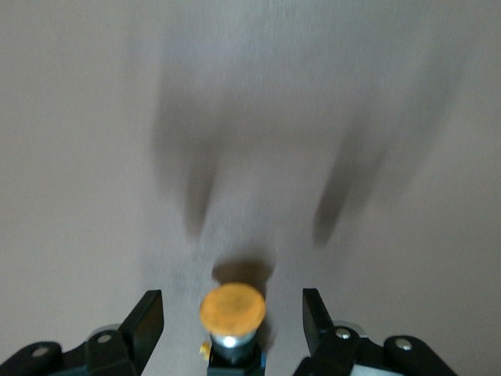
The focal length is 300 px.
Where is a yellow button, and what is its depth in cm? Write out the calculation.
Location: (233, 309)
Edge pixels: (200, 309), (264, 309)
Apparent span = 264 - 200 = 64 px
True span ≈ 3.8 cm
Depth = focal length · true span / apparent span = 300 · 3.8 / 64 = 17.8 cm
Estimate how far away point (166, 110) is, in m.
0.16
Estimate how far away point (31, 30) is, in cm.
15.3
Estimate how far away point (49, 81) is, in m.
0.16
